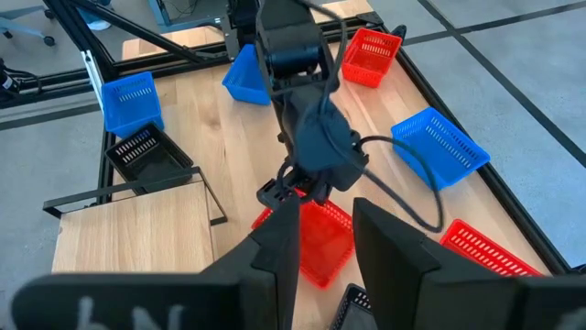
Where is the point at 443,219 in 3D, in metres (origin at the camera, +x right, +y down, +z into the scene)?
(0.277, 0.104, 0.538)

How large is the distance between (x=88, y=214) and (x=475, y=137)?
73.90 inches

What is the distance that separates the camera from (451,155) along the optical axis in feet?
2.006

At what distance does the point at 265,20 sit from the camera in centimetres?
32.0

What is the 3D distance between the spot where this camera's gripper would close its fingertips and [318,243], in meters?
0.429

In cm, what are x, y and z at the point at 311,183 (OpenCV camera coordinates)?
(2.5, 2.7, 38.5)

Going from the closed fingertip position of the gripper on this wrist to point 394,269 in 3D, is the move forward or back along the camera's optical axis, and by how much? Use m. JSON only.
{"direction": "back", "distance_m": 0.039}

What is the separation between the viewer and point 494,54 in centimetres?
209.3

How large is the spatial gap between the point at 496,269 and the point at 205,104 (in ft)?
2.195

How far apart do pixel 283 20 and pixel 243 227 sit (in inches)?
14.26

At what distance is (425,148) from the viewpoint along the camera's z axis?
628 mm

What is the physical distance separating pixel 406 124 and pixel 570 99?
196.6cm

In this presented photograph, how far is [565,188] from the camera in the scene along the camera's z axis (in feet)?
4.946

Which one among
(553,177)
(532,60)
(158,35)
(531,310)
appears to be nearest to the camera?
(531,310)

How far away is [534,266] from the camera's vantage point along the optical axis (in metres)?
0.493

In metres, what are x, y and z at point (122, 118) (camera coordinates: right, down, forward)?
(-0.390, -0.101, 0.675)

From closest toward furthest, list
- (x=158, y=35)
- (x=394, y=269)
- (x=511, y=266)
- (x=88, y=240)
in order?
(x=394, y=269)
(x=88, y=240)
(x=511, y=266)
(x=158, y=35)

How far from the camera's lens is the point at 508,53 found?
209.3 centimetres

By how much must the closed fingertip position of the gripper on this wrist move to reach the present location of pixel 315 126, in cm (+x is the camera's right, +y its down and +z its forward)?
(1.3, -5.5, 19.0)

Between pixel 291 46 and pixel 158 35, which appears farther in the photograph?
pixel 158 35

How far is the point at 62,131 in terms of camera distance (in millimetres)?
1719

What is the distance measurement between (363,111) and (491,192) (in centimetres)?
30.8

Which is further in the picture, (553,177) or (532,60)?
(532,60)

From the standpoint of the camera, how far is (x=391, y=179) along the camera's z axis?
1.946ft

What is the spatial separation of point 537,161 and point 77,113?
2.665 metres

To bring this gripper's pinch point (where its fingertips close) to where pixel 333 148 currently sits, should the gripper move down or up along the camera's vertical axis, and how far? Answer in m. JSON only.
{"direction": "up", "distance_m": 0.034}
